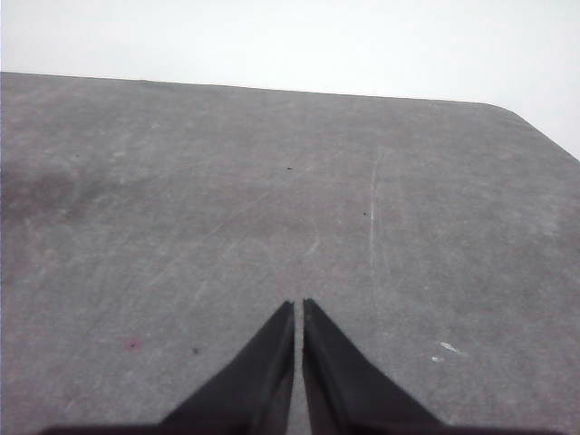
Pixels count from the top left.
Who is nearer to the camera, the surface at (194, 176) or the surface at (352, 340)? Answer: The surface at (352, 340).
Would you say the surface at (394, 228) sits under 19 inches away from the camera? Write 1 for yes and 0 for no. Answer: 1
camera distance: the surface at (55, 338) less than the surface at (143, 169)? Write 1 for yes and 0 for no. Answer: 1
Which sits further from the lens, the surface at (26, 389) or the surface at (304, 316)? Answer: The surface at (26, 389).
